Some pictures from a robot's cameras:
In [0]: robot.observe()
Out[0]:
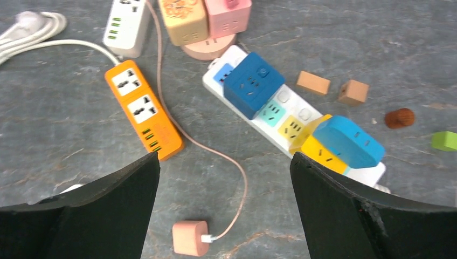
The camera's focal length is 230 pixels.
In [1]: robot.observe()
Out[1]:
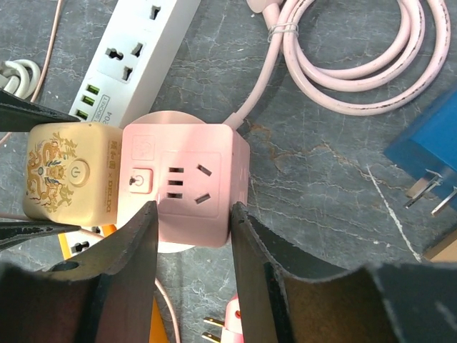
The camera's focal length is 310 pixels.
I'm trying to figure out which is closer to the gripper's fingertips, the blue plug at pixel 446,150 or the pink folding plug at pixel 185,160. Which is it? The pink folding plug.
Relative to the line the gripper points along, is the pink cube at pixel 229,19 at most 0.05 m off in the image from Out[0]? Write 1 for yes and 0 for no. 1
